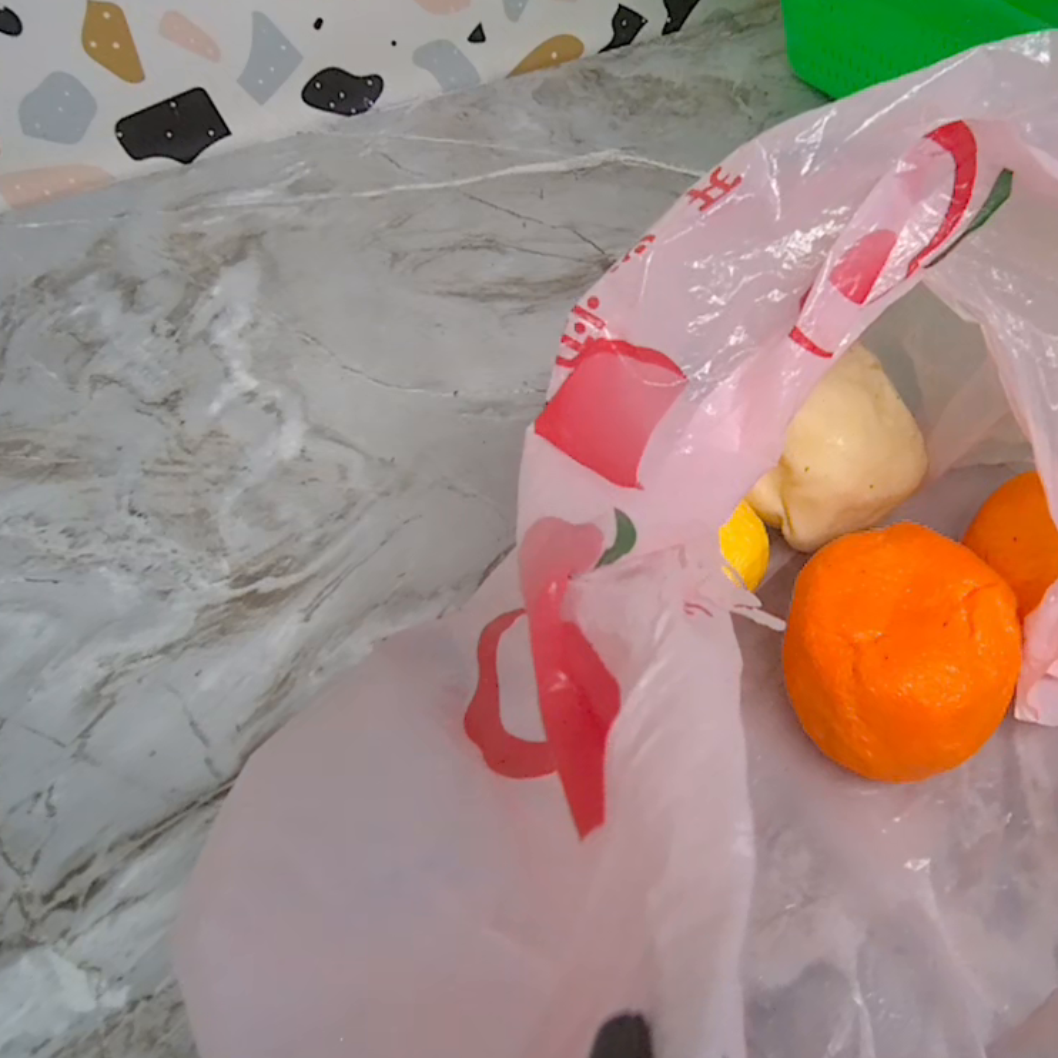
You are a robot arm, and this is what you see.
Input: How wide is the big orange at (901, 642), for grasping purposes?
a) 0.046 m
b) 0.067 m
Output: b)
